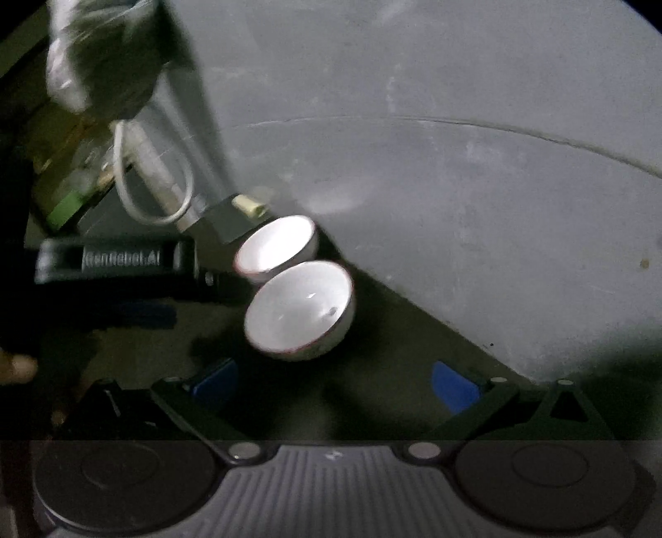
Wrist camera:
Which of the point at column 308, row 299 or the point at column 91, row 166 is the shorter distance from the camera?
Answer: point at column 308, row 299
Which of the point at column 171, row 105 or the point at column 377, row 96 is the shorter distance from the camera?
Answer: point at column 377, row 96
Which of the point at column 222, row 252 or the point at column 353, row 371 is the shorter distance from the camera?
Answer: point at column 353, row 371
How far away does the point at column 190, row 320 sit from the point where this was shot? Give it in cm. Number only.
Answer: 32.7
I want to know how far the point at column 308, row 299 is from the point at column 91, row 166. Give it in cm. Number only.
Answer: 207.5
